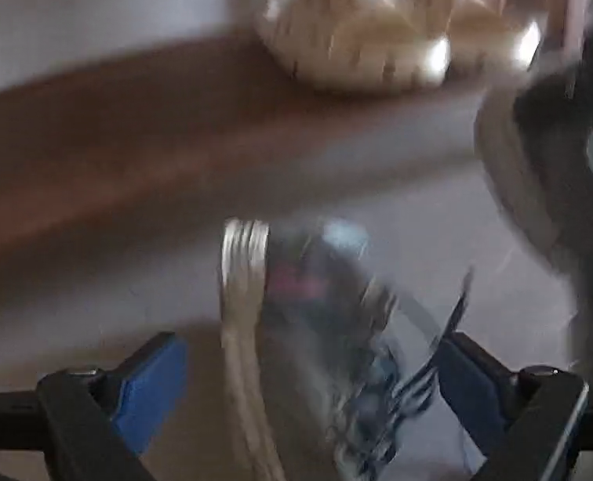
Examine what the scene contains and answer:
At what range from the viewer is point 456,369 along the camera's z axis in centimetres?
13.1

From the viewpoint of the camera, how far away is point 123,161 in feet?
1.370

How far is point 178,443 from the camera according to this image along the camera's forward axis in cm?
34.4

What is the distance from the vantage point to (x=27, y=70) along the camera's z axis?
637mm

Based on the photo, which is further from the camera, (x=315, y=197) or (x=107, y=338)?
(x=315, y=197)

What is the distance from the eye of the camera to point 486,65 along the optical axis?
0.472 m

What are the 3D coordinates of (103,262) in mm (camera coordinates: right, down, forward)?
(-174, 21, 515)

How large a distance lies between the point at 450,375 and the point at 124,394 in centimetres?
7.4

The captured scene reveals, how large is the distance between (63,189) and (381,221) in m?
0.272

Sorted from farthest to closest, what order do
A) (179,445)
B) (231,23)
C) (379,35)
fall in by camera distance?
1. (231,23)
2. (379,35)
3. (179,445)

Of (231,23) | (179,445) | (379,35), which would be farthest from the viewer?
(231,23)

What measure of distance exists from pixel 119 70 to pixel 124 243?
18.4cm

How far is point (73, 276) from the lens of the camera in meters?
0.498

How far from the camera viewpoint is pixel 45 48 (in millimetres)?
634

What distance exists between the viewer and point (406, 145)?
2.087 ft

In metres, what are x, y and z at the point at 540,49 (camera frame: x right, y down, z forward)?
(0.250, -0.194, 0.547)

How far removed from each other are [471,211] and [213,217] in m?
0.239

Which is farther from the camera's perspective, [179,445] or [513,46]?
[513,46]

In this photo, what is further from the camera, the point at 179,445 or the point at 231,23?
the point at 231,23

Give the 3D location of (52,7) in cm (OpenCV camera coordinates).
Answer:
(-28.9, -26.7, 61.1)

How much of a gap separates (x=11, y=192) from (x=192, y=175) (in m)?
0.138

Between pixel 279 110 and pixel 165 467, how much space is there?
28.2cm

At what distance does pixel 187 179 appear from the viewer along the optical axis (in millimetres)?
397
